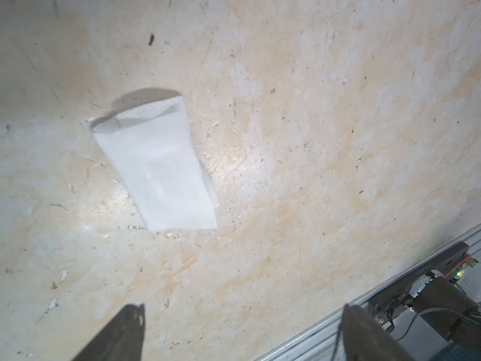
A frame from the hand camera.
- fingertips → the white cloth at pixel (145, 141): 3.4 inches
